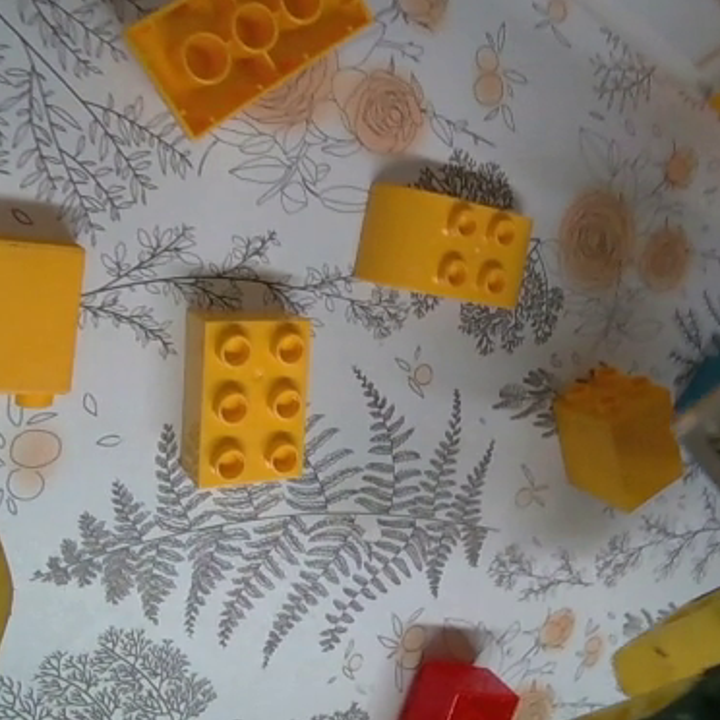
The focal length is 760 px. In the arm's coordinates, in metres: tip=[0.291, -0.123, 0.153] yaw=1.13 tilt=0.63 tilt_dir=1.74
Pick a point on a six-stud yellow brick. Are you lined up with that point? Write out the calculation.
Six-stud yellow brick: pixel (246, 380)
Spot straight below the gripper: (127, 354)
Offset right in the image ≈ 0.028 m
Offset up in the image ≈ -0.007 m
Image right, in the arm's axes = (cos(yaw), sin(yaw)) = (cos(1.13), sin(1.13)) = (0.427, 0.904)
Image up, in the arm's axes = (-sin(yaw), cos(yaw)) = (-0.904, 0.427)
Move = offset right × image right + offset up × image up = 0.028 × (0.427, 0.904) + (-0.007) × (-0.904, 0.427) = (0.018, 0.022) m
Target = tip + move = (0.291, -0.123) + (0.018, 0.022) = (0.309, -0.101) m
Distance to move = √(0.018² + 0.022²) = 0.028 m
Lined up (within 0.02 m)? 0.028 ≥ 0.02, so no
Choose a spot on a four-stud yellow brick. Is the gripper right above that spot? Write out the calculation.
Four-stud yellow brick: pixel (430, 244)
Spot straight below the gripper: (127, 354)
Offset right in the image ≈ 0.090 m
Offset up in the image ≈ 0.028 m
Image right, in the arm's axes = (cos(yaw), sin(yaw)) = (cos(1.13), sin(1.13)) = (0.427, 0.904)
Image up, in the arm's axes = (-sin(yaw), cos(yaw)) = (-0.904, 0.427)
Move = offset right × image right + offset up × image up = 0.090 × (0.427, 0.904) + 0.028 × (-0.904, 0.427) = (0.013, 0.093) m
Target = tip + move = (0.291, -0.123) + (0.013, 0.093) = (0.304, -0.030) m
Distance to move = √(0.013² + 0.093²) = 0.094 m
Lined up (within 0.02 m)? 0.094 ≥ 0.02, so no
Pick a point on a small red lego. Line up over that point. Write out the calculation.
Small red lego: pixel (457, 699)
Spot straight below the gripper: (127, 354)
Offset right in the image ≈ 0.100 m
Offset up in the image ≈ -0.130 m
Image right, in the arm's axes = (cos(yaw), sin(yaw)) = (cos(1.13), sin(1.13)) = (0.427, 0.904)
Image up, in the arm's axes = (-sin(yaw), cos(yaw)) = (-0.904, 0.427)
Move = offset right × image right + offset up × image up = 0.100 × (0.427, 0.904) + (-0.130) × (-0.904, 0.427) = (0.160, 0.035) m
Target = tip + move = (0.291, -0.123) + (0.160, 0.035) = (0.451, -0.088) m
Distance to move = √(0.160² + 0.035²) = 0.164 m
Lined up to begin with (within 0.02 m)? 0.164 ≥ 0.02, so no
